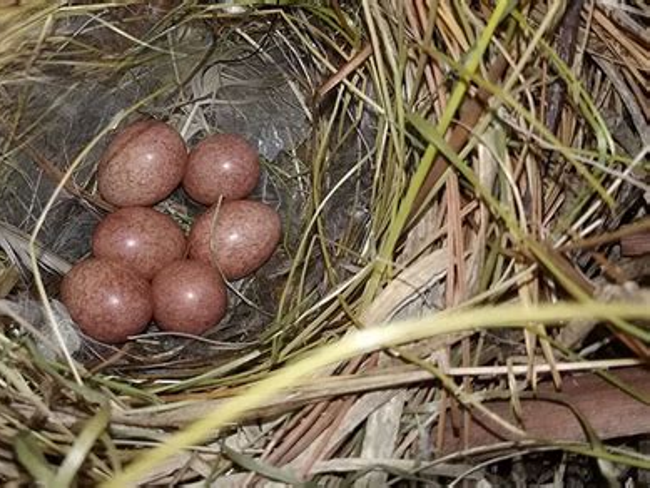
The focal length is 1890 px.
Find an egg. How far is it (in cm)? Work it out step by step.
Pixel: (139, 239)
Endpoints: (94, 233), (184, 246)
Size in the image = √((184 - 94)² + (246 - 233)²) = 91 px
Real size ≈ 1.7 cm
Depth = focal length · real size / size in the image = 1890 · 1.7 / 91 = 35.3 cm
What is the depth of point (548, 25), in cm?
30.8
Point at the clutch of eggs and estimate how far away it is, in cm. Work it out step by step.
Pixel: (159, 244)
Endpoints: (101, 340), (234, 134)
Size in the image = √((234 - 101)² + (340 - 134)²) = 245 px
Real size ≈ 4.5 cm
Depth = focal length · real size / size in the image = 1890 · 4.5 / 245 = 34.7 cm
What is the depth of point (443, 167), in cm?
31.5
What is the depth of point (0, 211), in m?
0.348
